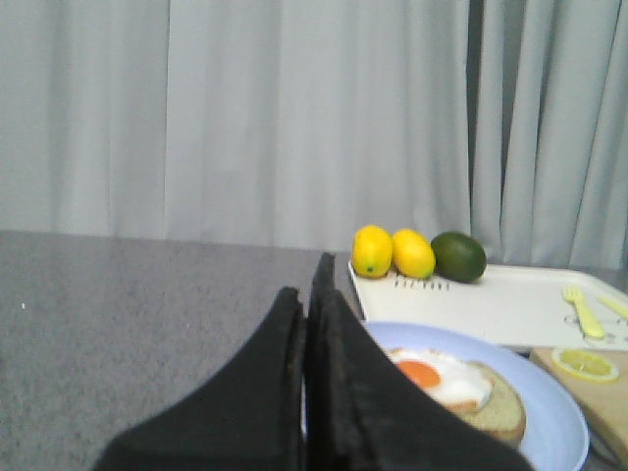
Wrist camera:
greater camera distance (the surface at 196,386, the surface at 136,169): surface at 136,169
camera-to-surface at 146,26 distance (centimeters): 74.1
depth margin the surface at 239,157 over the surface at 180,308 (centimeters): 23.3
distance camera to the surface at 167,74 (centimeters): 75.6
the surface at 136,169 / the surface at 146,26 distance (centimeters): 22.2
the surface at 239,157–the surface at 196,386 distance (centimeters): 45.2
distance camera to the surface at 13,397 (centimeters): 37.2
